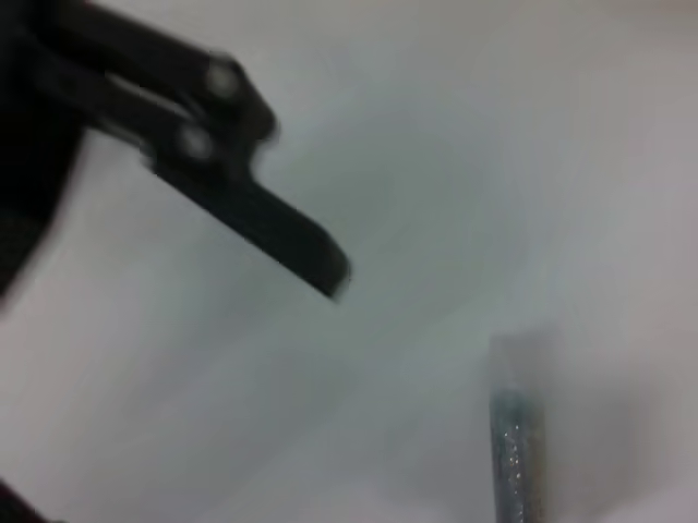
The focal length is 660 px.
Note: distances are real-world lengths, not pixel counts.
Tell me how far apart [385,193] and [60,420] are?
0.148 m

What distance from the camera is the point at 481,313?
216 millimetres

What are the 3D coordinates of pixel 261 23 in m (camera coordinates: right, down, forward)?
(-0.037, -0.093, 0.256)

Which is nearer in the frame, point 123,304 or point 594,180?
point 594,180

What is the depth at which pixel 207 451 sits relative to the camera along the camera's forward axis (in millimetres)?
232

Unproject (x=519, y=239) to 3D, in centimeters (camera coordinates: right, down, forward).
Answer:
(5.3, -0.8, 21.7)

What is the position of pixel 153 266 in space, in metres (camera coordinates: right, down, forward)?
(-0.077, 0.001, 0.252)

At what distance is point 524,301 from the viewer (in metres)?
0.213

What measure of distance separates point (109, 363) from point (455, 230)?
0.451 feet

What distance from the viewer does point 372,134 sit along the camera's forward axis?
0.777 feet

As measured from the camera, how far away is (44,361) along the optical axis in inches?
10.11

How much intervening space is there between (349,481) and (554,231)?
105 mm

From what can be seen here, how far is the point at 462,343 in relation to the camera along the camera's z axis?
0.216 m

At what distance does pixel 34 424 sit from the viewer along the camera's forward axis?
25.3cm

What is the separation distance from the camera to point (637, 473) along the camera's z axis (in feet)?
0.642

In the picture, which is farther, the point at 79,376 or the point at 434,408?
the point at 79,376

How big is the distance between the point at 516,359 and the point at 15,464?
190mm

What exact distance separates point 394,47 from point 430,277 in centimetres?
8.5

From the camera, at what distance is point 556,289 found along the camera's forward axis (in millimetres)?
211

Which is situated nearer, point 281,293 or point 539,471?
point 539,471

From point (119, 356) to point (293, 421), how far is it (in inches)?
2.89
